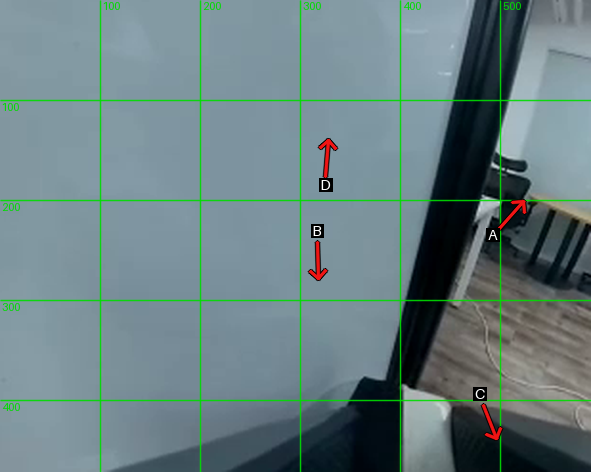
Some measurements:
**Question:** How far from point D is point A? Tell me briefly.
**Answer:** Somewhere around 3115 millimeters.

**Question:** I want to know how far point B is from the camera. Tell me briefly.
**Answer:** Maybe 87 millimeters.

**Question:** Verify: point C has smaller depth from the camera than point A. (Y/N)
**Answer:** Y.

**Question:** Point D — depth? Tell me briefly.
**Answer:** 70 millimeters, roughly.

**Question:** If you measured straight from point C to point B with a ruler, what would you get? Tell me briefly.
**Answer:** Roughly 64 millimeters.

